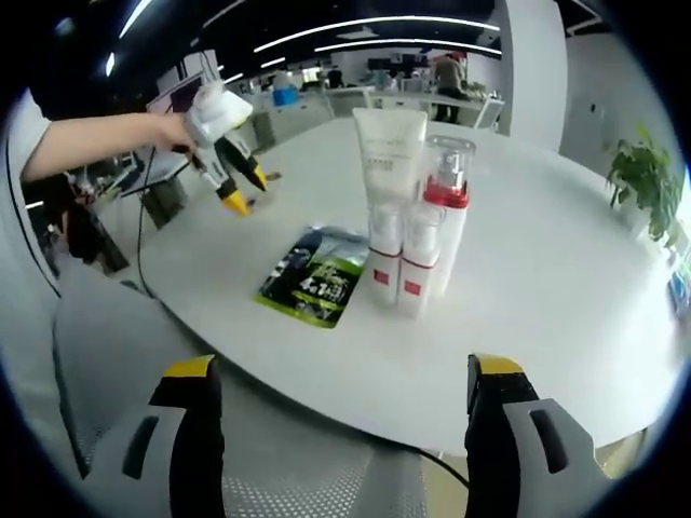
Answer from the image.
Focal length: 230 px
The distance between the lens and pixel x=379, y=101 is 2.000 m.
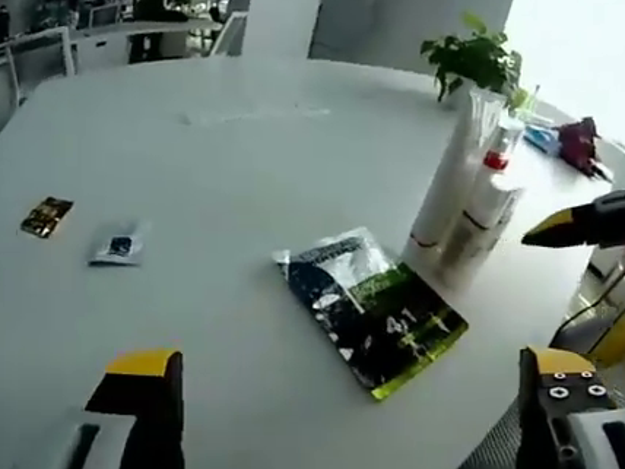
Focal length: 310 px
The distance between the lens and pixel x=454, y=9 is 1.961 m.
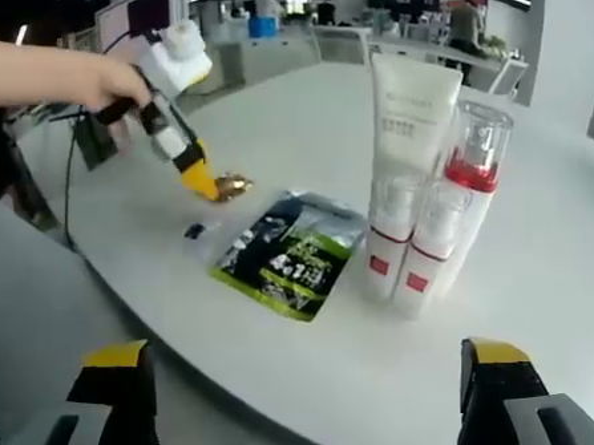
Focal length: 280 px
The distance between the lens and pixel x=350, y=443 is 0.147 m.
